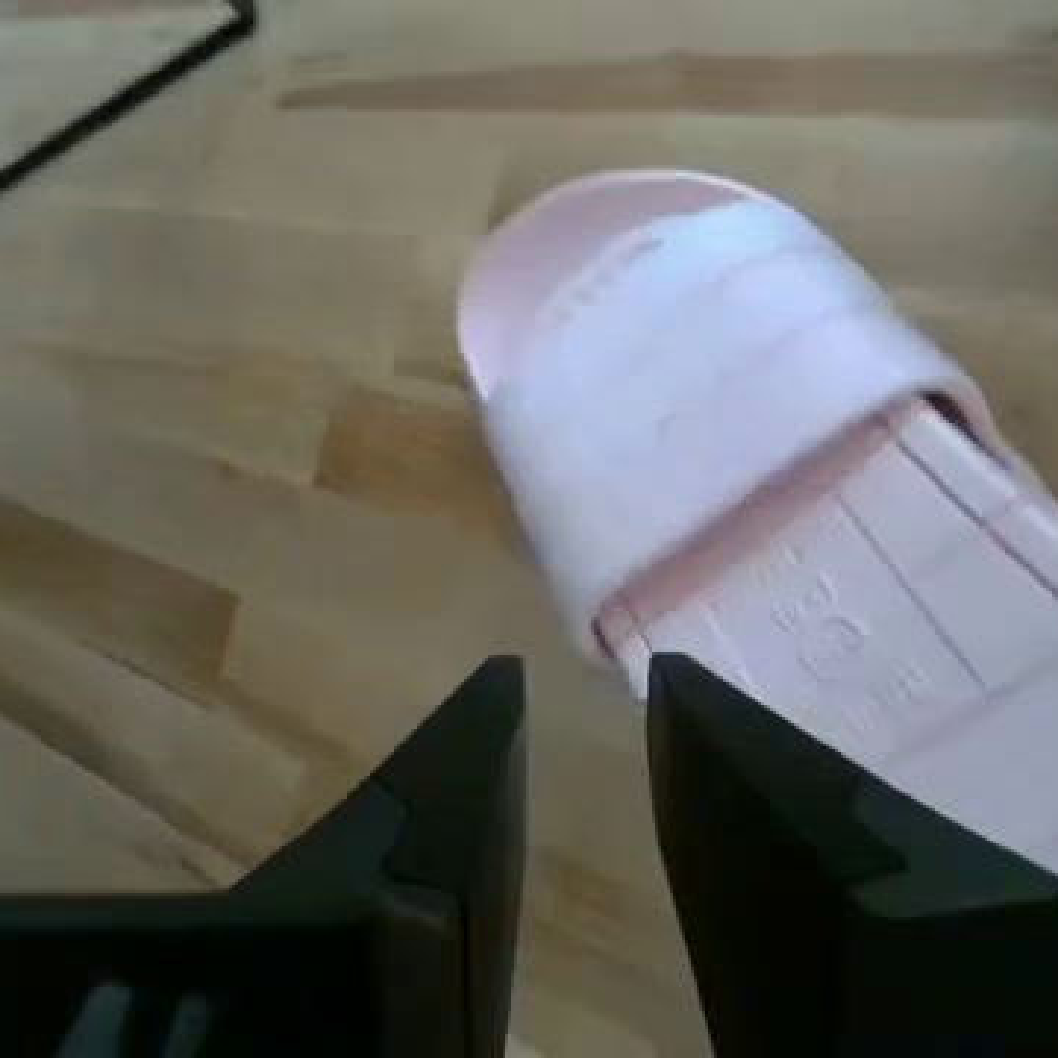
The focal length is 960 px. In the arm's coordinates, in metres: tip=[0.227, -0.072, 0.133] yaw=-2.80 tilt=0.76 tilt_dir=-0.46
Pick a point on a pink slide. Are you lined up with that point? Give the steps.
Pink slide: at (841, 559)
Where the gripper would land, going straight down: (821, 692)
Error right in the image ≈ 0.005 m
Error up in the image ≈ 0.026 m
Image right, in the arm's axes = (cos(yaw), sin(yaw)) = (cos(-2.80), sin(-2.80)) = (-0.942, -0.335)
Image up, in the arm's axes = (-sin(yaw), cos(yaw)) = (0.335, -0.942)
Move = error right · image right + error up · image up = 0.005 · (-0.942, -0.335) + 0.026 · (0.335, -0.942) = (0.004, -0.026) m
New position = tip + move = (0.227, -0.072) + (0.004, -0.026) = (0.231, -0.098) m
Distance to move = √(0.004² + (-0.026)²) = 0.026 m
Lined up (within 0.02 m)? 0.026 ≥ 0.02, so no
